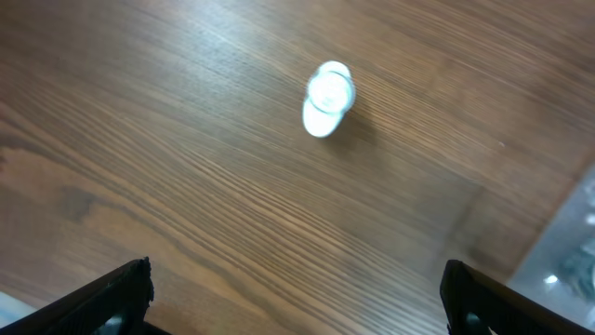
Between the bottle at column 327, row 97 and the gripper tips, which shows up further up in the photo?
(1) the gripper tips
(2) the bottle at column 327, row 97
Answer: (2)
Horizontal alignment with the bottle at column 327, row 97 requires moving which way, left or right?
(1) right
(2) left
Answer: (1)
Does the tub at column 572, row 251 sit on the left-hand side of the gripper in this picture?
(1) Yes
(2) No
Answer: (2)
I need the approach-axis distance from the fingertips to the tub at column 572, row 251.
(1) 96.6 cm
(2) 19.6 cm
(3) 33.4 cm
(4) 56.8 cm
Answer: (2)
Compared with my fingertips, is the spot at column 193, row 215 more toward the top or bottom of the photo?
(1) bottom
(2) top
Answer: (2)
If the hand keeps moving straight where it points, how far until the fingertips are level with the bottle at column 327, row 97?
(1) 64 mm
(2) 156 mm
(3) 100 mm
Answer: (2)
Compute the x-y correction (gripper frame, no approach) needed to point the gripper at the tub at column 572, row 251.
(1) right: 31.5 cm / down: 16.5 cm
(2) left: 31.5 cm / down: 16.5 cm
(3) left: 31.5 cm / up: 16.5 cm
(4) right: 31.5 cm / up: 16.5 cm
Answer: (1)
